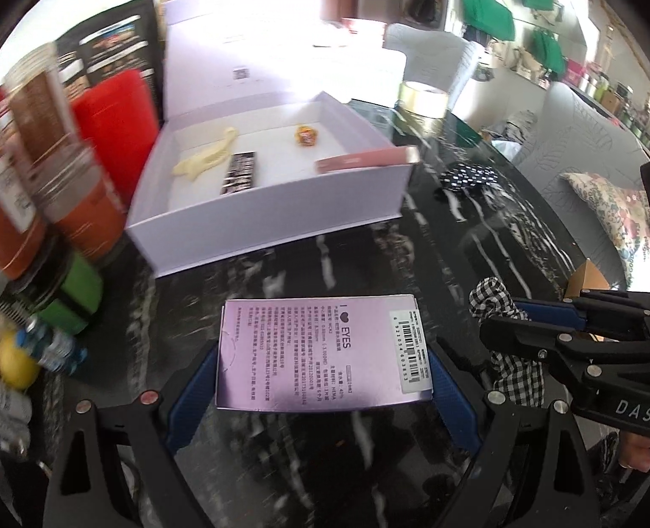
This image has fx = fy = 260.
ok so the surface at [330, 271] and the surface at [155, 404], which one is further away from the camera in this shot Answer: The surface at [330, 271]
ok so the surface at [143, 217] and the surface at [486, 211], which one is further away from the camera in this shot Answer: The surface at [486, 211]
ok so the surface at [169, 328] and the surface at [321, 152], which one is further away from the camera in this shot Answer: The surface at [321, 152]
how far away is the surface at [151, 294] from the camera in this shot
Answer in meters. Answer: 0.176 m
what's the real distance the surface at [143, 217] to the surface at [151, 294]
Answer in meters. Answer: 0.062 m
